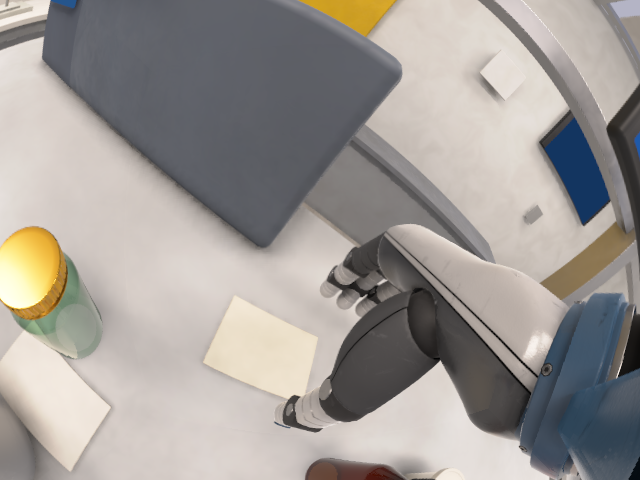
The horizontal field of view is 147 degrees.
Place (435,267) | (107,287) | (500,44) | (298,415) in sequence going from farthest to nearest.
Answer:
(500,44)
(107,287)
(298,415)
(435,267)

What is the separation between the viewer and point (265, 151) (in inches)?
10.13

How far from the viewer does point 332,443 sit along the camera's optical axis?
235 millimetres

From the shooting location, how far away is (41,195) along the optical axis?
0.594ft

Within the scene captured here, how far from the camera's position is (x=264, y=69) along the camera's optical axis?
0.663ft

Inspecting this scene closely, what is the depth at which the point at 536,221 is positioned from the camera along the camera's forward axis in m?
2.419

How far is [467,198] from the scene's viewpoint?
2.642 m

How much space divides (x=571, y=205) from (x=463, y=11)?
8.908 feet

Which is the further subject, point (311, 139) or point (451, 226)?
point (451, 226)

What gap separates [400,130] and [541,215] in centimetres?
214.8

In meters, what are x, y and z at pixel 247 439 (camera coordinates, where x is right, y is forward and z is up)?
(-0.076, 0.195, -0.209)

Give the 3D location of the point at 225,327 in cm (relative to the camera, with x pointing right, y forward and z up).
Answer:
(-10.8, 26.0, -10.0)

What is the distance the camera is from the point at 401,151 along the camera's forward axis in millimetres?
2608

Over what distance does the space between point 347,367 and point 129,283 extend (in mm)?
256

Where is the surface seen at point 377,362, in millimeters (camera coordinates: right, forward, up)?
(24, 95, -52)

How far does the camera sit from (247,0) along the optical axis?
158 millimetres

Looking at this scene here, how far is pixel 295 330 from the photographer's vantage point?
0.309m

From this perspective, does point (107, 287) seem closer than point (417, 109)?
Yes

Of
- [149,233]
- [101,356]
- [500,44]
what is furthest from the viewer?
[500,44]

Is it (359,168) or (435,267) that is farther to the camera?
(359,168)

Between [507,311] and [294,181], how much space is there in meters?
0.242

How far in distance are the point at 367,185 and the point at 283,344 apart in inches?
66.41

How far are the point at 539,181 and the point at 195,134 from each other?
135.61 inches
